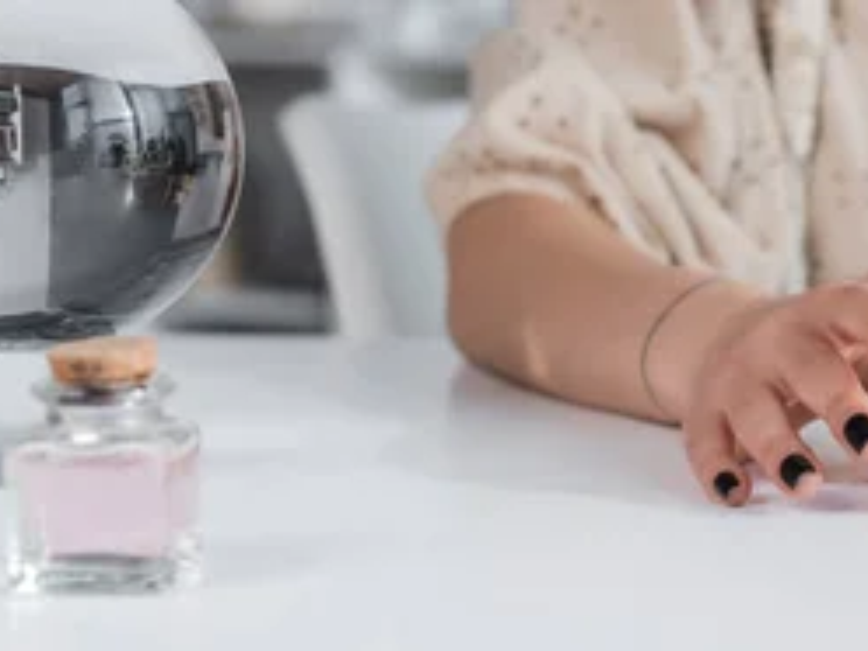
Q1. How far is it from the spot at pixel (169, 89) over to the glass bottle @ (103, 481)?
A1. 0.9 feet

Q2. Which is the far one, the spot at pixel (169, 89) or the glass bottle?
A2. the spot at pixel (169, 89)

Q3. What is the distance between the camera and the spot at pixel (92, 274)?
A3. 5.2 feet

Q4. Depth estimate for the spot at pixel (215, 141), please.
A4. 5.3 feet

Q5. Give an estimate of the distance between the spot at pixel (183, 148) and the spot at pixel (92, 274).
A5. 0.2 feet

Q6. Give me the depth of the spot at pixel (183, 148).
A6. 5.2 feet

